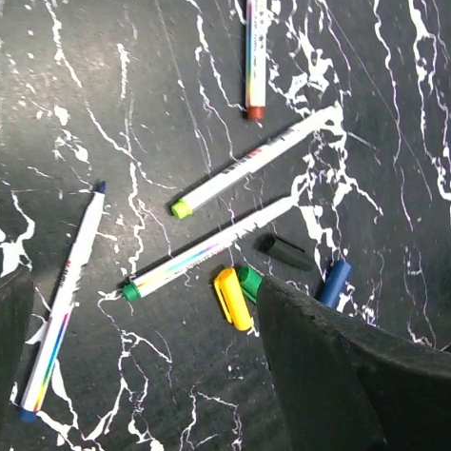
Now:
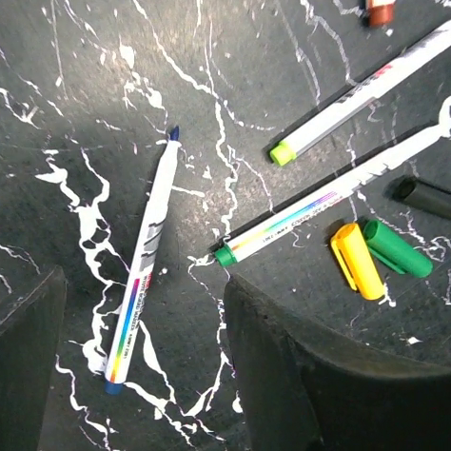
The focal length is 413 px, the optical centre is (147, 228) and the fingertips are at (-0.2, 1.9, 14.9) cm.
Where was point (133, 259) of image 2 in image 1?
[58, 293]
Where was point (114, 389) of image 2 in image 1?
[29, 417]
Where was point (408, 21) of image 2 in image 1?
[272, 119]
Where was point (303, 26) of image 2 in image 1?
[201, 111]
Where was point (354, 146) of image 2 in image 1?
[233, 207]
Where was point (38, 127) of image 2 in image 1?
out of view
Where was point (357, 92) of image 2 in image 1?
[237, 167]
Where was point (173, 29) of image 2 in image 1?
[102, 99]
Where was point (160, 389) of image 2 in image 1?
[64, 415]
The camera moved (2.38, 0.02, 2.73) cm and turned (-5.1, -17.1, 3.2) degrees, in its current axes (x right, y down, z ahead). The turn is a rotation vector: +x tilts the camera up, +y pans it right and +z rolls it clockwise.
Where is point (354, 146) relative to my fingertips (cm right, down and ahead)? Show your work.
Same point in image 1: (233, 207)
Lens distortion: small, but there's too little parallax to triangulate reliably
Estimated depth: about 20.0 cm
Right of the camera = (x - centre x) * depth / focal length = (354 - 147) * 20.0 / 413 = 10.0 cm
Down from the camera = (y - centre y) * depth / focal length = (146 - 228) * 20.0 / 413 = -4.0 cm
Offset = (right, down, depth) - fingertips = (10.0, -4.0, 20.0) - (-0.2, 1.9, 14.9) = (10.2, -5.9, 5.1) cm
Is that point where the fingertips would close? no
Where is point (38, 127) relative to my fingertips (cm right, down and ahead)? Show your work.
Same point in image 1: out of view, so can't triangulate
Estimated depth: about 18.2 cm
Right of the camera = (x - centre x) * depth / focal length = (38 - 147) * 18.2 / 413 = -4.8 cm
Down from the camera = (y - centre y) * depth / focal length = (127 - 228) * 18.2 / 413 = -4.5 cm
Offset = (right, down, depth) - fingertips = (-4.8, -4.5, 18.2) - (-0.2, 1.9, 14.9) = (-4.6, -6.4, 3.3) cm
Is that point where the fingertips would close? no
